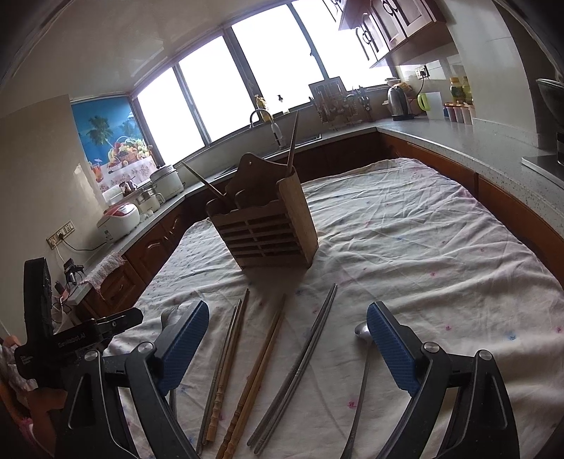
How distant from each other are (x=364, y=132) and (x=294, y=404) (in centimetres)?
131.8

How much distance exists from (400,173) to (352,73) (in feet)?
5.474

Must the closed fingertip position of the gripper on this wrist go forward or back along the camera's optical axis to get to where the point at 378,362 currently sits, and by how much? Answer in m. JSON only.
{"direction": "forward", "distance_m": 0.040}

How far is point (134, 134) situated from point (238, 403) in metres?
2.669

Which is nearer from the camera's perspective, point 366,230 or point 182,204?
point 366,230

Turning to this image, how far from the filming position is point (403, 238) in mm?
300

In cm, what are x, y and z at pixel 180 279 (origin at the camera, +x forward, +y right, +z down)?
(46.3, -25.0, 8.6)

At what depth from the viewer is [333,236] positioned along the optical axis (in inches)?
14.94

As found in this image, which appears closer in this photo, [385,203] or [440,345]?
[440,345]

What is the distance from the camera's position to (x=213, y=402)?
18.4cm

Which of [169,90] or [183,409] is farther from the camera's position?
[169,90]

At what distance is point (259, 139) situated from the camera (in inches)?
69.55

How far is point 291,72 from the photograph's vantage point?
1.543m

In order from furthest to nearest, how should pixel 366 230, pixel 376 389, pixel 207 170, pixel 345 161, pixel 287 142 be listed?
pixel 207 170, pixel 287 142, pixel 345 161, pixel 366 230, pixel 376 389

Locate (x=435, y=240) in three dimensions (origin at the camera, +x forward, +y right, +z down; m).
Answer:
(0.264, 0.219, -0.003)

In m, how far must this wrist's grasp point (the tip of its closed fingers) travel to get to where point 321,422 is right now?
0.123

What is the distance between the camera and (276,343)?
0.774 ft

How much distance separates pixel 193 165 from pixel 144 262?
4.280 feet

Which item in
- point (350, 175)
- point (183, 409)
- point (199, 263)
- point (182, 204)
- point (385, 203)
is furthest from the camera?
point (182, 204)

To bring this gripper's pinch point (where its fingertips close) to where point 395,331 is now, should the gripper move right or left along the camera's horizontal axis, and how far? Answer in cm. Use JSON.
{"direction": "right", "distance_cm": 4.7}

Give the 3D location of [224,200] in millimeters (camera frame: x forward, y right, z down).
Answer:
(371, -111, -74)

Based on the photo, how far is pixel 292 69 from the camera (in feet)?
4.988

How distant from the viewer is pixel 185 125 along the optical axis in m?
1.919

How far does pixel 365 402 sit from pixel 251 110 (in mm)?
2210

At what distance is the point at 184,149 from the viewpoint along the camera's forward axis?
206.7 cm

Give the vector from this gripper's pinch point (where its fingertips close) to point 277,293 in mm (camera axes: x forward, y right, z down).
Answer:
(180, -13, 38)

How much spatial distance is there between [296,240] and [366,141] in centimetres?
111.4
